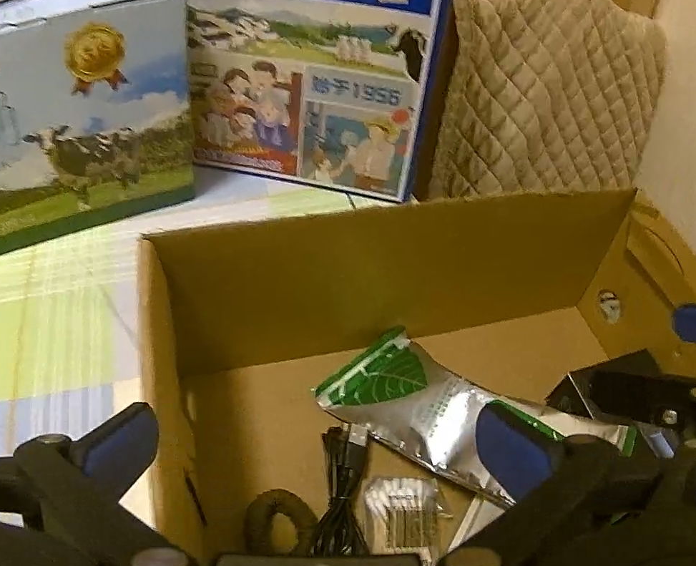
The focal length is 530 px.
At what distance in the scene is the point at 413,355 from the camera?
0.342 metres

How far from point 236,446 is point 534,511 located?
10.63 inches

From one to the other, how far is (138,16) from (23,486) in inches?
13.89

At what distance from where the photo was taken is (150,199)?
44.9 cm

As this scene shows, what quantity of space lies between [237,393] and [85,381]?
0.109 meters

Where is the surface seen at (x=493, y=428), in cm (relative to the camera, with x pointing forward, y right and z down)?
(12.6, 3.6, 3.6)

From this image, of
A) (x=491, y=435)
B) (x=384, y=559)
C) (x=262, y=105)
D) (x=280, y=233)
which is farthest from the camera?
(x=262, y=105)

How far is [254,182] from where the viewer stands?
0.503 metres

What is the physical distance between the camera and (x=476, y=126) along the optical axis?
58.4 centimetres

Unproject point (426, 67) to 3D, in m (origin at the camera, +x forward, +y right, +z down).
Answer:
(0.401, 0.064, -0.172)

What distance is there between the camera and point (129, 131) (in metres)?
0.391

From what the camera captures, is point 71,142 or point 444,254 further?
point 71,142

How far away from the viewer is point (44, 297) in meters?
0.376

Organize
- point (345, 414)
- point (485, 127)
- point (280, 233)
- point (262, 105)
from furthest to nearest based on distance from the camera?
point (485, 127), point (262, 105), point (345, 414), point (280, 233)

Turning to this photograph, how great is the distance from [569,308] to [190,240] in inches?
12.61

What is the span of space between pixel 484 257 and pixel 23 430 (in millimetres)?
328

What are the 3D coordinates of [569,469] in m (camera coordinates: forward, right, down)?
(0.084, 0.039, 0.033)

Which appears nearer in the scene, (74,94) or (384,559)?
(384,559)

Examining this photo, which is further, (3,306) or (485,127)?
(485,127)

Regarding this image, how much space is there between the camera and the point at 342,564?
0.060 m

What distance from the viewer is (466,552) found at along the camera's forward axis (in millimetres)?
63

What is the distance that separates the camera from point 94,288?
15.36 inches

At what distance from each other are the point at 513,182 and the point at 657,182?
29.3cm
